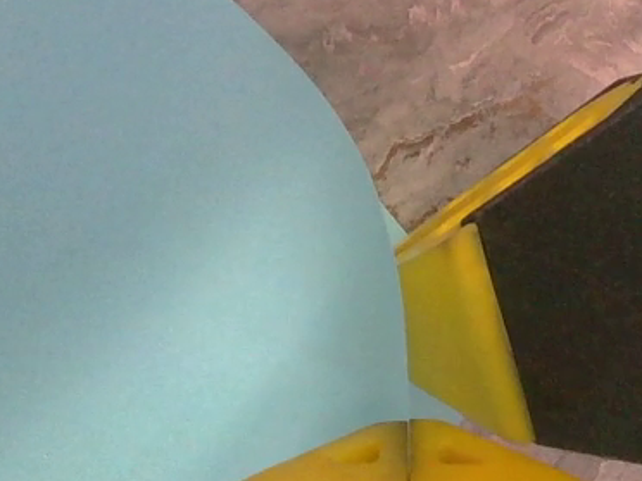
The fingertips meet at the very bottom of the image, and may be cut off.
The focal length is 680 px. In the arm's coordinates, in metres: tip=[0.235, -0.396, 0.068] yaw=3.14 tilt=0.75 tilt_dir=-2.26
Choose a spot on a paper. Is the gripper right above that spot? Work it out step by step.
Paper: pixel (116, 283)
Where the gripper would land: (279, 405)
Error right in the image ≈ -0.031 m
Error up in the image ≈ 0.024 m
Image right, in the arm's axes = (cos(yaw), sin(yaw)) = (cos(3.14), sin(3.14)) = (-1.000, 0.002)
Image up, in the arm's axes = (-sin(yaw), cos(yaw)) = (-0.002, -1.000)
Move = error right × image right + error up × image up = -0.031 × (-1.000, 0.002) + 0.024 × (-0.002, -1.000) = (0.031, -0.024) m
Goal = tip + move = (0.235, -0.396) + (0.031, -0.024) = (0.266, -0.420) m
Distance to move = √(0.031² + (-0.024)²) = 0.039 m
Lined up (within 0.02 m)? 0.039 ≥ 0.02, so no
